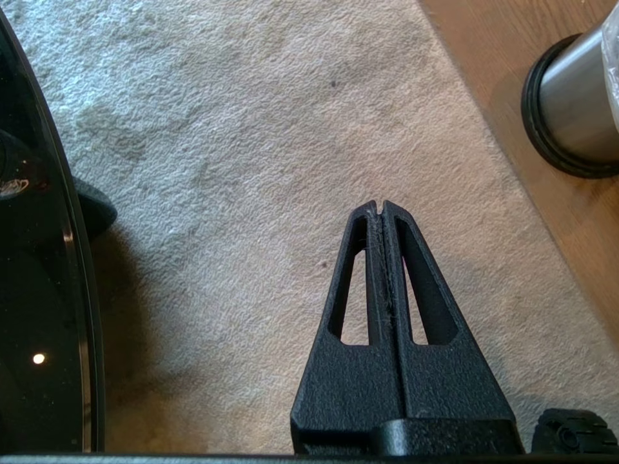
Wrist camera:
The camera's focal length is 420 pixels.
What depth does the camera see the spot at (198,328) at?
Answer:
656 millimeters.
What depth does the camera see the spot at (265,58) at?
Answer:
679 millimeters.
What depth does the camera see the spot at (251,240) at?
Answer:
660 millimeters.
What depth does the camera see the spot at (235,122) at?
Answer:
675 millimeters.
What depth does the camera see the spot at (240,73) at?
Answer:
680 millimeters.
